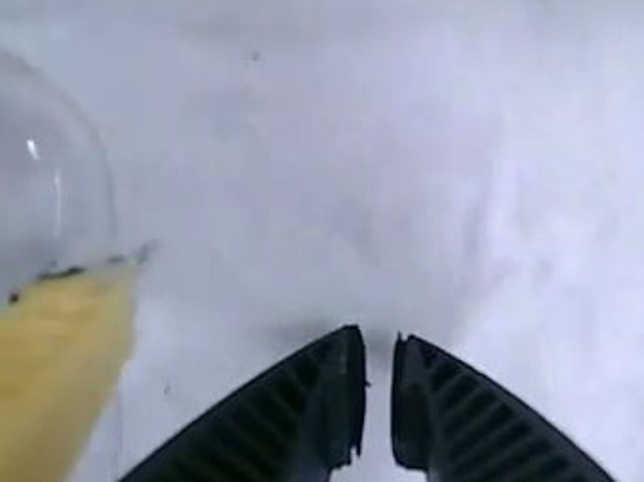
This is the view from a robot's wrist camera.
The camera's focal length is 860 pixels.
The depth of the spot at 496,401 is eleven centimetres.
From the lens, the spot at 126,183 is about fourteen centimetres away.
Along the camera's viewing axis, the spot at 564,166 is fourteen centimetres out.
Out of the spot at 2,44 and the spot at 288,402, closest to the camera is the spot at 288,402.
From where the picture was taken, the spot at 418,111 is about fourteen centimetres away.
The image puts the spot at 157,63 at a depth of fourteen centimetres.
